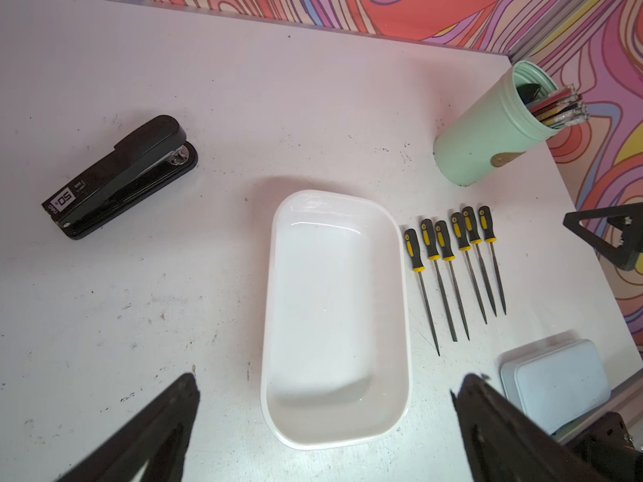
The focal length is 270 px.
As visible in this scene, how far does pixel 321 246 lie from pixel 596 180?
2.221 ft

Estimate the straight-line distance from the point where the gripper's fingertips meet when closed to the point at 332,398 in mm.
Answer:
262

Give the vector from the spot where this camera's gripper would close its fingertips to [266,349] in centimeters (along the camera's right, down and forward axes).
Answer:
(-5.5, 4.8, 16.4)

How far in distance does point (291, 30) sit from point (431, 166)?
1.089 feet

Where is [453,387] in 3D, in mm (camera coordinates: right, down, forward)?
(186, 193, 380)

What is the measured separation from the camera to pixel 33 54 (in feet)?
1.07

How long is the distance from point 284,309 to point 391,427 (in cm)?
16.4

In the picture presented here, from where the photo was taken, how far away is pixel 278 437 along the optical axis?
243mm

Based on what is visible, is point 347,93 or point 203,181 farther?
point 347,93

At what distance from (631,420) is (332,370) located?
575 mm

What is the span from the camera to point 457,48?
644 millimetres

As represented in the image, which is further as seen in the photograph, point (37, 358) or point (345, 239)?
point (345, 239)

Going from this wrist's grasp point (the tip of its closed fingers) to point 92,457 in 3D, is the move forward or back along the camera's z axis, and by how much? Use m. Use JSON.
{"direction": "back", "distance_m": 0.034}

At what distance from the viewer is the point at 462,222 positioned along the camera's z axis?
0.45 meters

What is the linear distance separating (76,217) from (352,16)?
549 millimetres

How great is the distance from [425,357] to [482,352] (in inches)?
4.10

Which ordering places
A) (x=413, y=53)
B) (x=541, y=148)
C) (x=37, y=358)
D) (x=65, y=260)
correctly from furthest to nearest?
(x=541, y=148)
(x=413, y=53)
(x=65, y=260)
(x=37, y=358)

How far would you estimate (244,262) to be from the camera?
0.34 m

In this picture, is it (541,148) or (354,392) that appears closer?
(354,392)

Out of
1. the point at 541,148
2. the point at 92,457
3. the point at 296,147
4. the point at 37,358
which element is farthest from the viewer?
the point at 541,148

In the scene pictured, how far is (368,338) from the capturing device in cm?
35.9

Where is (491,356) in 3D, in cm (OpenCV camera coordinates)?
(26.3, 16.7, 41.3)

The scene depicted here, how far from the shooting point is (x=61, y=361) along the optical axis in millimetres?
262

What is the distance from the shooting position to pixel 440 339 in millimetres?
394

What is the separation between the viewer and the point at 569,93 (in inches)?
12.71

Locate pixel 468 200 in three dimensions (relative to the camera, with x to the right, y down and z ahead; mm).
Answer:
(270, -70, 489)

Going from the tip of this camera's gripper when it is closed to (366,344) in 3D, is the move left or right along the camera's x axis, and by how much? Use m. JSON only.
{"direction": "right", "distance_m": 0.057}
